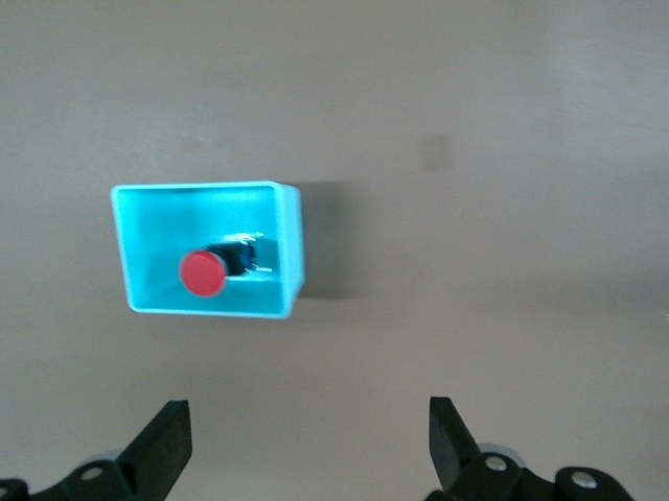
What depth does the camera see the spot at pixel <420, 366> at, in inches?
15.2 inches
Point to a cyan bin, then give the depth in inches. Not visible? Then just say "NOT_FOUND".
<291, 251>, 13.2 inches
At what distance from the camera does the spot at pixel <211, 253> appear, in inches?
12.7 inches
Point to the red button. Not visible? Then just say "NOT_FOUND".
<203, 275>
